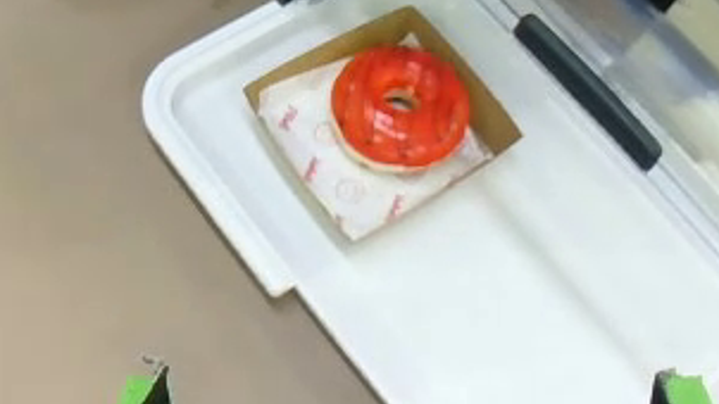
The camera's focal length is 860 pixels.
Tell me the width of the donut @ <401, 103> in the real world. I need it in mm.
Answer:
92 millimeters.
